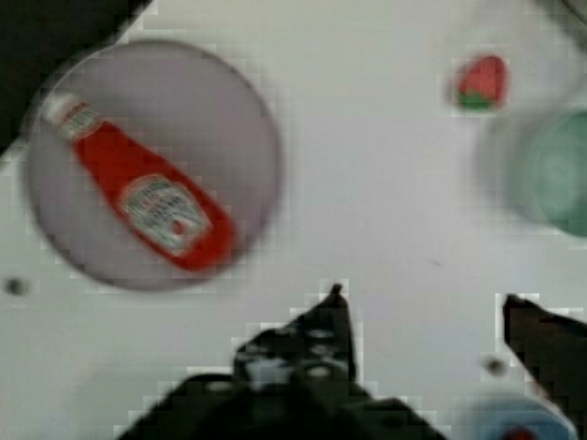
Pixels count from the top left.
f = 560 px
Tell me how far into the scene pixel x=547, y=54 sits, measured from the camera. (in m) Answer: 0.446 metres
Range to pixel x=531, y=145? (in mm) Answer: 443 millimetres
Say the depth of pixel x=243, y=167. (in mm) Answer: 444 millimetres
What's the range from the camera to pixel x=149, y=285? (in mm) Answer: 450 millimetres
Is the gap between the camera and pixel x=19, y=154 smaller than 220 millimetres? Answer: No
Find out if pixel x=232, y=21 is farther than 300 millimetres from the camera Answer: Yes
